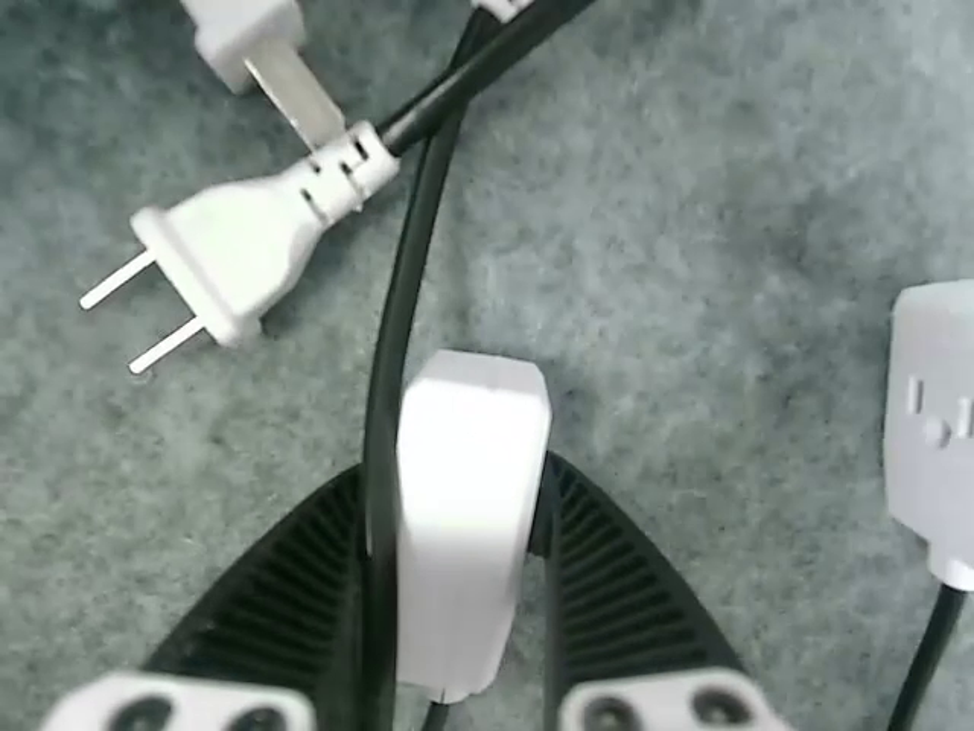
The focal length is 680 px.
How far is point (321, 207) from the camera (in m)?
0.107
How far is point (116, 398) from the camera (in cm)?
11.8
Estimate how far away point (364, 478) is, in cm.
10.7
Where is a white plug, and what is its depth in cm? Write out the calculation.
Pixel: (929, 440)
Endpoints: (929, 285), (929, 565)
Size in the image = 565 - 285 = 280 px
Actual size ≈ 5.5 cm
Depth = focal length * actual size / size in the image = 680 * 5.5 / 280 = 13.4 cm
